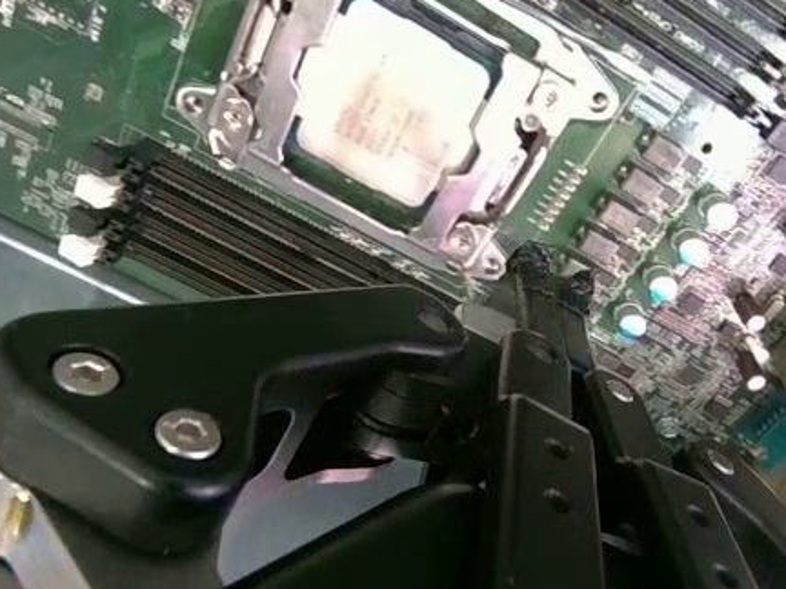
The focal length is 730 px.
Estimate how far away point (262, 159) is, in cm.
19.8
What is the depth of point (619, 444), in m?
0.107
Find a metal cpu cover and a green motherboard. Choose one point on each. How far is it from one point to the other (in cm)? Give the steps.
Metal cpu cover: at (413, 102), depth ≈ 18.4 cm
Green motherboard: at (695, 102), depth ≈ 18.9 cm
Difference across the image ≈ 7.3 cm
Depth difference = 18.9 - 18.4 = 0.5 cm
Total distance = √(difference across the image² + depth difference²) = √(7.3² + 0.5²) = 7.3 cm
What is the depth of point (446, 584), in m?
0.073
